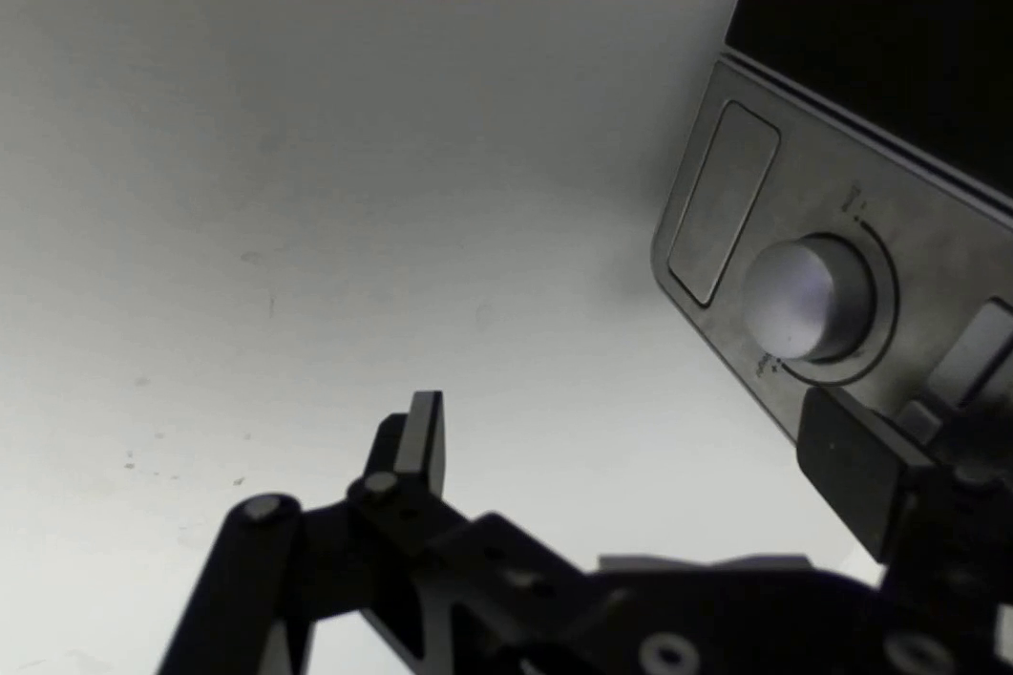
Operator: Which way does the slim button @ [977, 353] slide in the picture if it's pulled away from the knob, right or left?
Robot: right
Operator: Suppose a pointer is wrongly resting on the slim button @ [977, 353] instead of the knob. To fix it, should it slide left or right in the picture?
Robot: left
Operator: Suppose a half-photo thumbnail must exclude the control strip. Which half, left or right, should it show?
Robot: left
